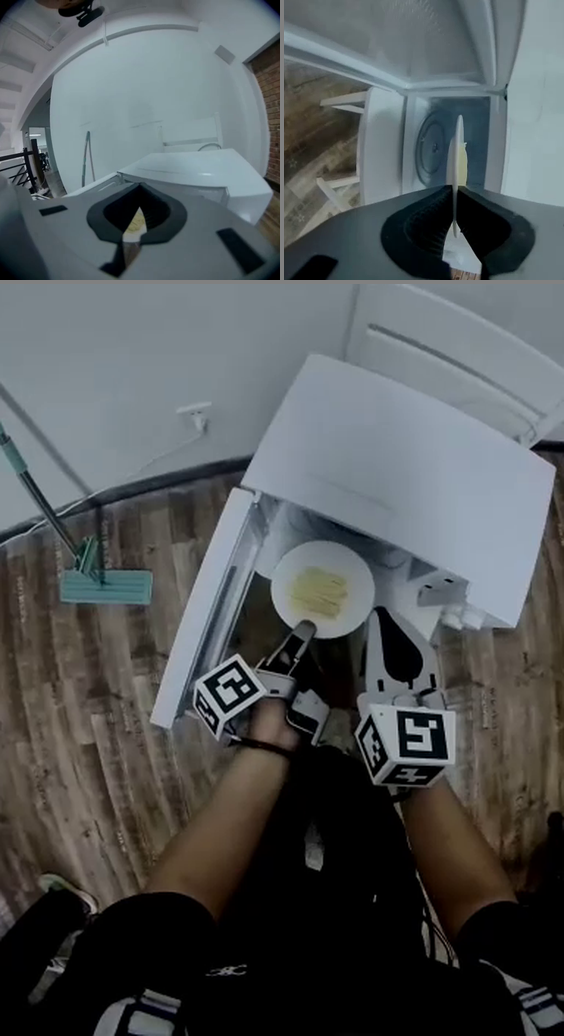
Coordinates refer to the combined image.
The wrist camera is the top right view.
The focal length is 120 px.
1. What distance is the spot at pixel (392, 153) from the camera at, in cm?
~31.8 cm
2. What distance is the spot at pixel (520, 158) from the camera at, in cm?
~43.7 cm
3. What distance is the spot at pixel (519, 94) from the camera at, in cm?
~43.0 cm
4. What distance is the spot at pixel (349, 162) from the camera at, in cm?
~65.2 cm
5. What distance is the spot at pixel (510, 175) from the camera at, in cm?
~45.3 cm
